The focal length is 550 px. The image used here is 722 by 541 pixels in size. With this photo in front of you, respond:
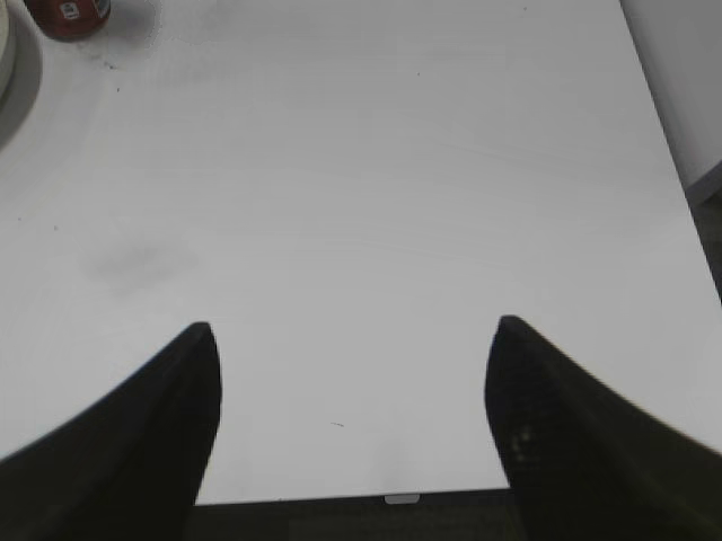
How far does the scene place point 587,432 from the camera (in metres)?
0.080

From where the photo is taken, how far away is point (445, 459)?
0.947ft

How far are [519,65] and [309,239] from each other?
21.2 cm

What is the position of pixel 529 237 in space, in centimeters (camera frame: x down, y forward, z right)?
(-0.8, 35.2, 10.5)

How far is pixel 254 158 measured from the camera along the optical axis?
370mm

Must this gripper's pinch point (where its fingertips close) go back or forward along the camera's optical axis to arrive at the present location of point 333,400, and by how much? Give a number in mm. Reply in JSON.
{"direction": "forward", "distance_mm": 179}

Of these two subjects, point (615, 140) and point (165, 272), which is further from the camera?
point (615, 140)

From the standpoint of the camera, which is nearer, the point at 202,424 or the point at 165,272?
the point at 202,424

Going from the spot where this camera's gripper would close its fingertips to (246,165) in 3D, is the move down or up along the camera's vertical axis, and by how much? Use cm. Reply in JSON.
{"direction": "up", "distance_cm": 8.2}

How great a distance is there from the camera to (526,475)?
103 mm

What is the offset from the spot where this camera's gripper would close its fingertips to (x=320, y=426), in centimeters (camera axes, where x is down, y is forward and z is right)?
(6.8, 17.2, -2.1)

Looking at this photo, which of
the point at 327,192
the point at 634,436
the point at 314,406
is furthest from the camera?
the point at 327,192

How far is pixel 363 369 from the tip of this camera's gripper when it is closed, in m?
0.192

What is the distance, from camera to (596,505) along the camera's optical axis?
3.02 inches

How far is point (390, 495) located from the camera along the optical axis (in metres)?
0.281

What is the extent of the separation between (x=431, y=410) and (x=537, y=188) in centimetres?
16.5

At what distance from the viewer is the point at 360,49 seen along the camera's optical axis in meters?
0.419

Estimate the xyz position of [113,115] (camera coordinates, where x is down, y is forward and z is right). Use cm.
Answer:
(-9.2, 38.1, -17.1)

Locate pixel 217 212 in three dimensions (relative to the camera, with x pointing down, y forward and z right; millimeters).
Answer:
(-24, 351, -93)

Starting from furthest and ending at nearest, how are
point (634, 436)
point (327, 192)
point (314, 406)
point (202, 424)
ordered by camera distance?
point (327, 192), point (314, 406), point (202, 424), point (634, 436)

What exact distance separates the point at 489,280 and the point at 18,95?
13.49 inches

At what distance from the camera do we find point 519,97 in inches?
15.88

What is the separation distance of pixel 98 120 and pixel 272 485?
0.872 ft

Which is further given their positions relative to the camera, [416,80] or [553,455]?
[416,80]

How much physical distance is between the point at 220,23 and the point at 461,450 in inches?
13.70

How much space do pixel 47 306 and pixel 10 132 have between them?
0.442 feet

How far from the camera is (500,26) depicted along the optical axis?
43.4 centimetres
